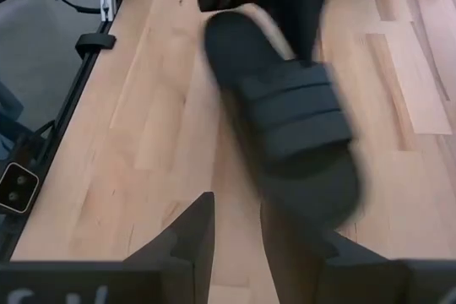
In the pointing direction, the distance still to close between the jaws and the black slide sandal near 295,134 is 9.9 centimeters.
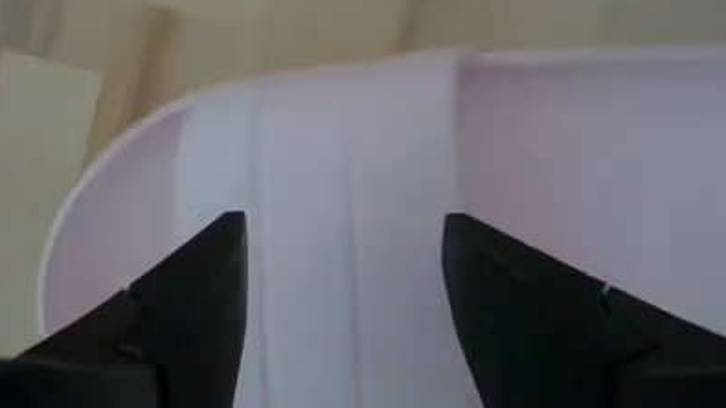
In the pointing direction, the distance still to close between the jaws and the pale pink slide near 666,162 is 6.0 centimeters.
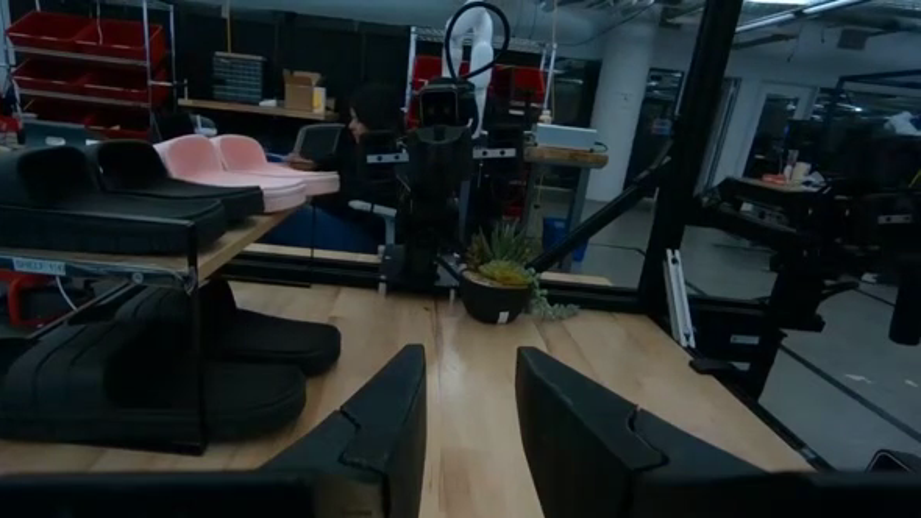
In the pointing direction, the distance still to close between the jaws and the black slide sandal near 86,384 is 22.4 centimeters.
